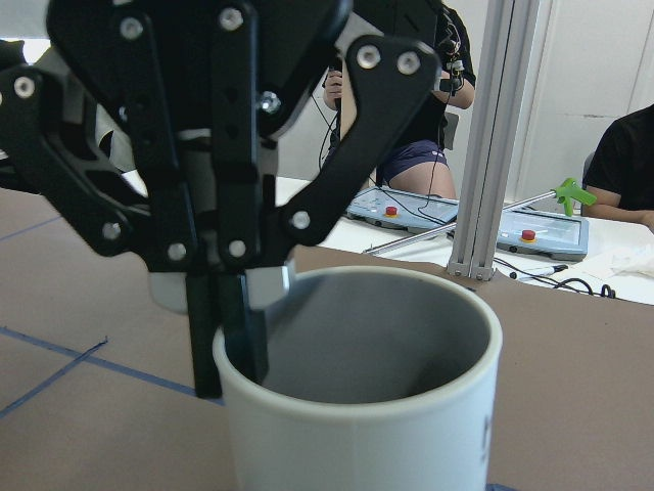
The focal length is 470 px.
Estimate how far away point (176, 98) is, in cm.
12.5
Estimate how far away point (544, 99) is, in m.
2.30
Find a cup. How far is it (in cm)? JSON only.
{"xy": [348, 393], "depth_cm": 18.2}
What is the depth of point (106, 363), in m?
0.54
